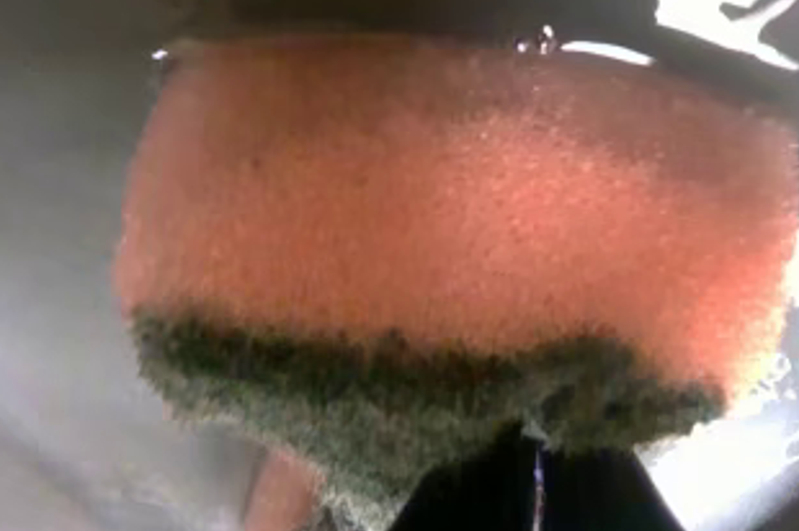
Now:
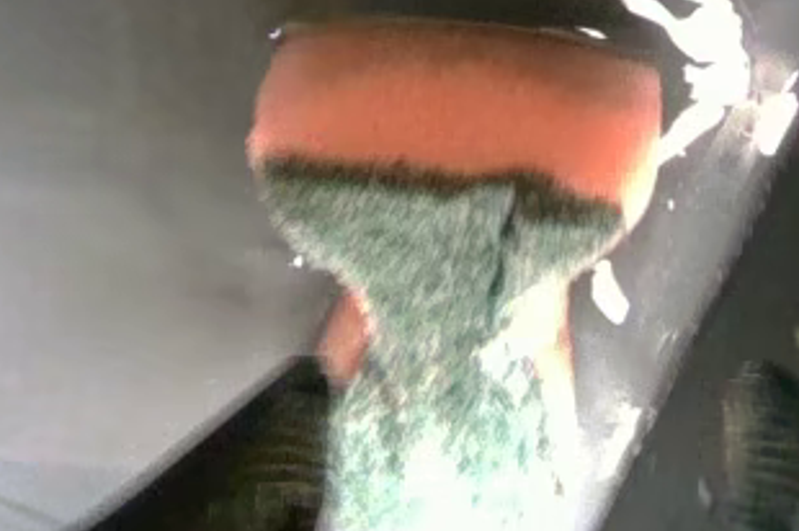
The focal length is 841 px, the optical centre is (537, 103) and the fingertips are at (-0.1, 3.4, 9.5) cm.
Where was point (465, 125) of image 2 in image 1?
[496, 251]
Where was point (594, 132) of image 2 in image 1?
[701, 260]
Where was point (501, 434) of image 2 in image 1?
out of view
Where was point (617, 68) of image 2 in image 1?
[738, 122]
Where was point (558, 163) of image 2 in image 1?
[645, 326]
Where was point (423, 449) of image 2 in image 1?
out of view
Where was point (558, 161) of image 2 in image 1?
[645, 321]
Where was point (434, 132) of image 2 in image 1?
[444, 269]
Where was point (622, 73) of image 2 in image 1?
[746, 132]
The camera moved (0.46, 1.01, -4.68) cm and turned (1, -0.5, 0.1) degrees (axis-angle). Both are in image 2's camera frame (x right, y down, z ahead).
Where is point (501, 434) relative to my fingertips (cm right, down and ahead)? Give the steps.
Same point in image 1: out of view, so can't triangulate
Depth ≈ 12.0 cm
Right of the camera = (x - centre x) * depth / focal length = (501 - 537) * 12.0 / 841 = -0.5 cm
Down from the camera = (y - centre y) * depth / focal length = (434 - 103) * 12.0 / 841 = 4.7 cm
From the fingertips = (right, down, depth) - fingertips = (-0.5, 4.7, 12.0) - (-0.1, 3.4, 9.5) = (-0.4, 1.3, 2.5) cm
Between the fingers? no
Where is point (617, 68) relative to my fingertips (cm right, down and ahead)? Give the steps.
Same point in image 1: (738, 122)
Lens distortion: small
With the camera's turn undone = (738, 122) rotated by (-1, 0.5, -0.1) degrees = (746, 136)
Disparity in x = 746 - 617 = 129 px
Pixels from centre = 746 - 537 = 209 px
Depth = (focal length * move right - pixels from centre * move ahead) / disparity = (841 * 0.46 - 209 * (-4.68)) / 129 = (386.86 - (-978.12)) / 129 = 1364.98 / 129 = 10.6 cm
Right of the camera = (x - centre x) * depth / focal length = (617 - 537) * 10.6 / 841 = 1.0 cm
Down from the camera = (y - centre y) * depth / focal length = (68 - 103) * 10.6 / 841 = -0.4 cm
From the fingertips = (right, down, depth) - fingertips = (1.0, -0.4, 10.6) - (-0.1, 3.4, 9.5) = (1.1, -3.8, 1.1) cm
Between the fingers? no
